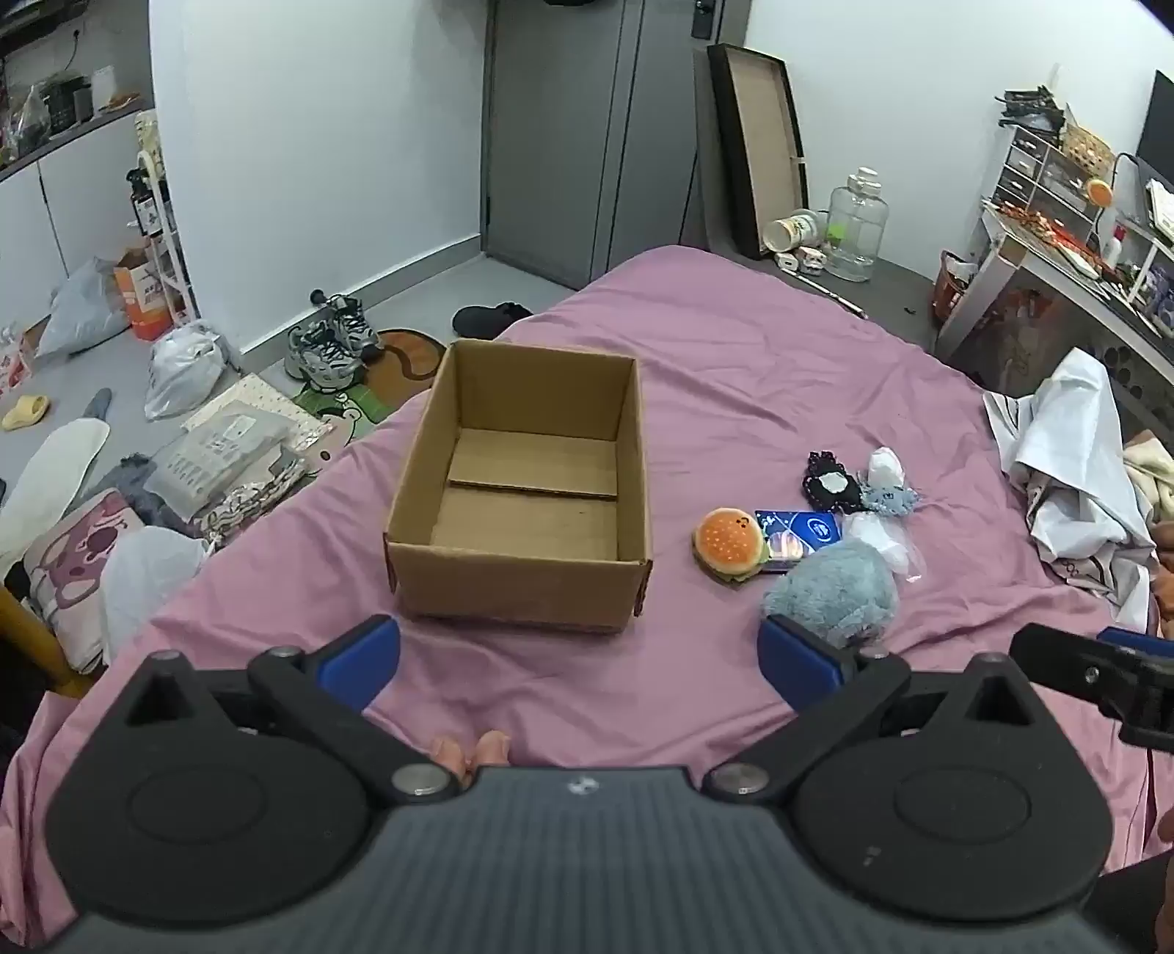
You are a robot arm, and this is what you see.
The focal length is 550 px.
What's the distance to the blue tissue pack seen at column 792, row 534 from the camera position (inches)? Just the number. 16.2
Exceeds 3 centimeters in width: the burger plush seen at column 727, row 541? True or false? true
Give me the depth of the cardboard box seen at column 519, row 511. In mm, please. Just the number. 436
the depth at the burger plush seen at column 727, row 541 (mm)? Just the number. 397
